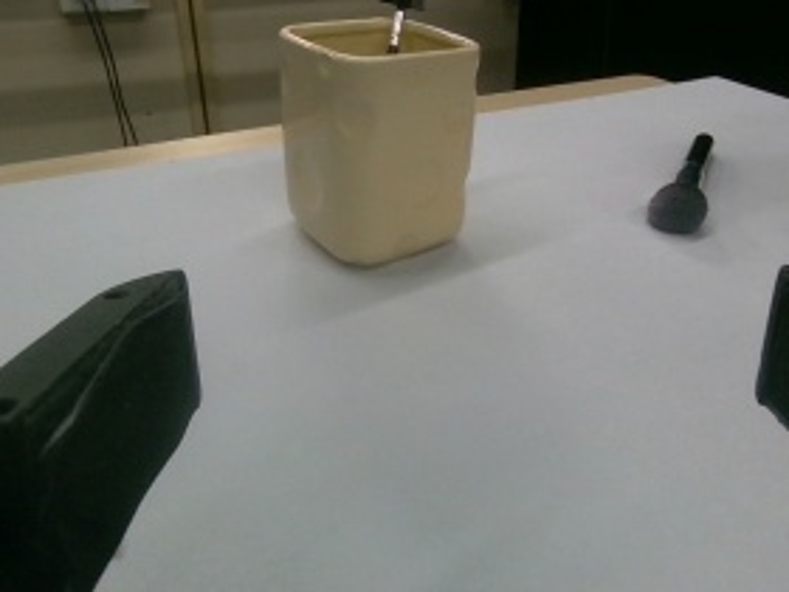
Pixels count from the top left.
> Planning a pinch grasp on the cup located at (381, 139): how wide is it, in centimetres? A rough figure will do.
approximately 9cm
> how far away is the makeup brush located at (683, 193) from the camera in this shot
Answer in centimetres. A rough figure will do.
approximately 36cm
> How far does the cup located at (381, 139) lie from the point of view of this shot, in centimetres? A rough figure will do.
approximately 28cm
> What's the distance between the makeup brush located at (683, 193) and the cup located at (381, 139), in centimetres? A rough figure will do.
approximately 20cm
